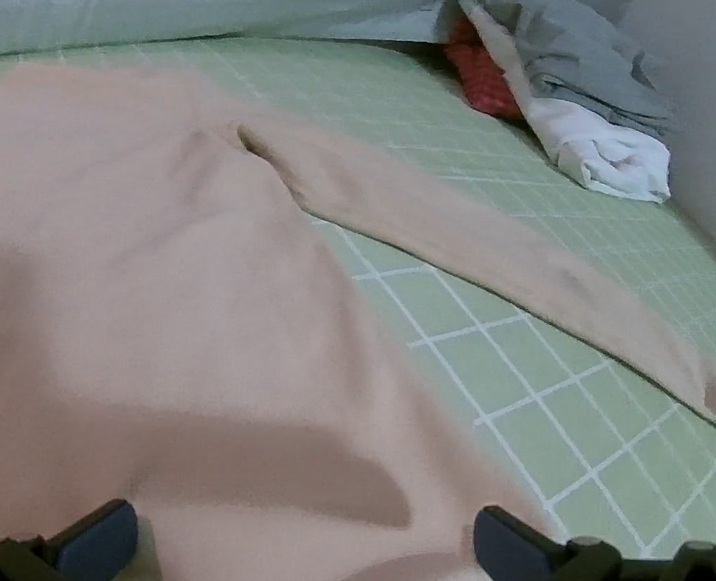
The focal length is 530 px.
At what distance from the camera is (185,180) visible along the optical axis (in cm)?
27.9

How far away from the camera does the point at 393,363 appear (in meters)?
0.22

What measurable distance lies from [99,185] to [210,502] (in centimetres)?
18.4

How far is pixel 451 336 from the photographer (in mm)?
251

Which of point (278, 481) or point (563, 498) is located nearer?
point (278, 481)

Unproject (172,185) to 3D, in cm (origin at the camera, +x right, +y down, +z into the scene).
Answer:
(-9.8, -5.9, 26.9)

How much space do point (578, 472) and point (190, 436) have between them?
0.545ft

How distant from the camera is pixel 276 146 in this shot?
13.51 inches

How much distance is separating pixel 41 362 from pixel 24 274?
5.0cm

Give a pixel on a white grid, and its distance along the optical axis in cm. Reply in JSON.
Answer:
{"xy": [567, 343], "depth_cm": 28.3}

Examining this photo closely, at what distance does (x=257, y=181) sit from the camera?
0.983 ft

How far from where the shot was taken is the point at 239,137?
341mm

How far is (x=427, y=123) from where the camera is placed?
482mm

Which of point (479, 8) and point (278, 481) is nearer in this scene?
point (278, 481)

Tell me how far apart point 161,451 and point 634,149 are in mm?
600

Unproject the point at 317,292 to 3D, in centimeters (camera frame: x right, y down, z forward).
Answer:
(-1.9, 0.1, 24.0)

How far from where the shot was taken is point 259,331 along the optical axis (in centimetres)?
20.8

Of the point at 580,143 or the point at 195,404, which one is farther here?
the point at 580,143
